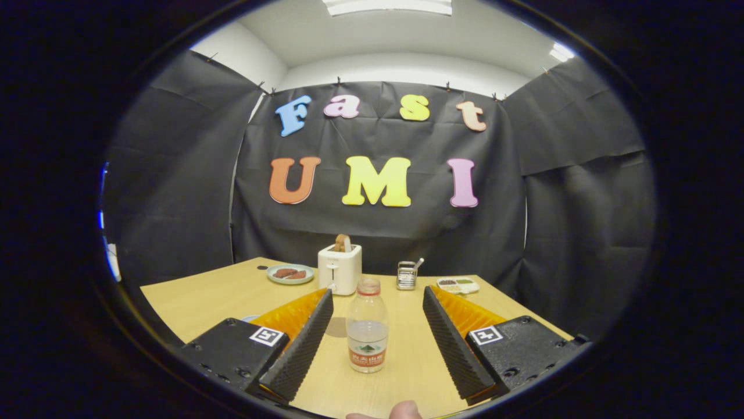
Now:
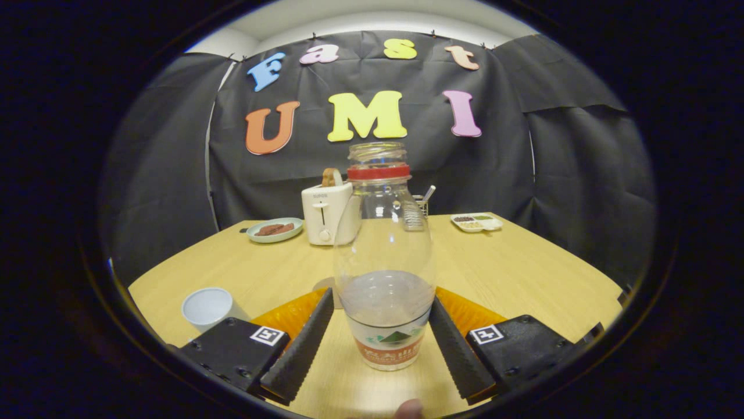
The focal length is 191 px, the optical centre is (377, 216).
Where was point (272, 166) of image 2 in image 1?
[291, 216]
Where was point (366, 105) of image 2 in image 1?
[378, 171]
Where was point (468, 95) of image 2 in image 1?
[471, 163]
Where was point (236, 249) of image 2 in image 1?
[255, 285]
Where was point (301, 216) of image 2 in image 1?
[313, 267]
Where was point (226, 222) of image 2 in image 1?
[242, 253]
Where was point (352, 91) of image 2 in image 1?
[367, 155]
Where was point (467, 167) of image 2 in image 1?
[460, 234]
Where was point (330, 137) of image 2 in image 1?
[344, 200]
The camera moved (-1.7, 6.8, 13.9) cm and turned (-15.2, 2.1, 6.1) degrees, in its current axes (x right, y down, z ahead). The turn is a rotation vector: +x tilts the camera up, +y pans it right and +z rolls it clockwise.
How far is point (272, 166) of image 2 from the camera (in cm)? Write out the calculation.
Match in image 1: (291, 216)
Lens distortion: too large to triangulate
Estimated depth ≈ 74.3 cm
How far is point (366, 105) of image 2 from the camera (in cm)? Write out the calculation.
Match in image 1: (378, 171)
Lens distortion: too large to triangulate
Estimated depth ≈ 70.0 cm
